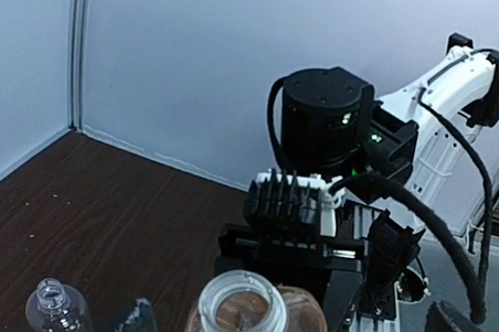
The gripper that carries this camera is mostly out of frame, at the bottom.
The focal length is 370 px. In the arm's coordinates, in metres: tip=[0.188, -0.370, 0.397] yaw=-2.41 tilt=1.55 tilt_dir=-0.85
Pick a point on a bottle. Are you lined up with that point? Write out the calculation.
Bottle: pixel (57, 309)
Spot straight below the gripper: below the image
Offset right in the image ≈ -0.176 m
Offset up in the image ≈ 0.117 m
Image right, in the arm's axes = (cos(yaw), sin(yaw)) = (cos(-2.41), sin(-2.41)) = (-0.744, -0.668)
Image up, in the arm's axes = (-sin(yaw), cos(yaw)) = (0.668, -0.744)
Move = offset right × image right + offset up × image up = -0.176 × (-0.744, -0.668) + 0.117 × (0.668, -0.744) = (0.209, 0.031) m
New position = tip + move = (0.188, -0.370) + (0.209, 0.031) = (0.397, -0.339) m
Length of the move = √(0.209² + 0.031²) = 0.211 m
Lined up (within 0.02 m)? 0.211 ≥ 0.02, so no
